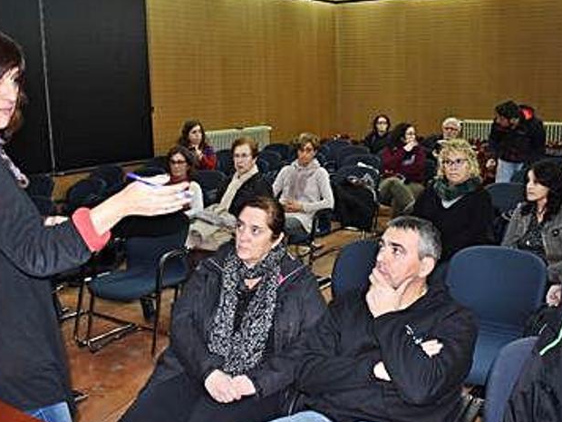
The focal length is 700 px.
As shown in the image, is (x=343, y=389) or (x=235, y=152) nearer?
(x=343, y=389)

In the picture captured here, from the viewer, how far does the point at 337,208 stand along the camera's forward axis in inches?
254

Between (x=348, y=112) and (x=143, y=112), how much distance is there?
16.0 ft

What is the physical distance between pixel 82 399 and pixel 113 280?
91 cm

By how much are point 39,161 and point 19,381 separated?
20.8 feet

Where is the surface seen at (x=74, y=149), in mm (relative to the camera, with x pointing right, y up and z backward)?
(-2315, 693, -7915)

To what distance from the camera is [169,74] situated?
9275mm

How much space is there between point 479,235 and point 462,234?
0.10 meters

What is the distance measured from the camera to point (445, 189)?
4.45 meters

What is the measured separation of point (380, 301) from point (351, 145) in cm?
703

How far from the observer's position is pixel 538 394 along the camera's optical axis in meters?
2.10

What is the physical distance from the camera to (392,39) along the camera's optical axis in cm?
1199

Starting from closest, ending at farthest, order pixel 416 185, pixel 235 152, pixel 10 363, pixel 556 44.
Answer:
pixel 10 363 < pixel 235 152 < pixel 416 185 < pixel 556 44

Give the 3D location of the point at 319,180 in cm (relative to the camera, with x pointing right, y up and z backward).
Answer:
(34, 27, -614)

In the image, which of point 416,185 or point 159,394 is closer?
point 159,394

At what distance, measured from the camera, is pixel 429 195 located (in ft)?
15.0

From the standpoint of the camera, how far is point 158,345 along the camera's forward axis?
462 cm

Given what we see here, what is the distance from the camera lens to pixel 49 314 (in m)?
1.60

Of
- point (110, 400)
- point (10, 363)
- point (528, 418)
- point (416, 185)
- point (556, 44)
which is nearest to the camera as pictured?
point (10, 363)

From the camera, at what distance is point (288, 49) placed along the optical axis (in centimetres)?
1145

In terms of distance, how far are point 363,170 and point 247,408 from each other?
14.6 ft

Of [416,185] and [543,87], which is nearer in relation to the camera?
[416,185]

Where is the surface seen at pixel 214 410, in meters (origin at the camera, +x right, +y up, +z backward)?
(-0.25, -0.75, -2.64)
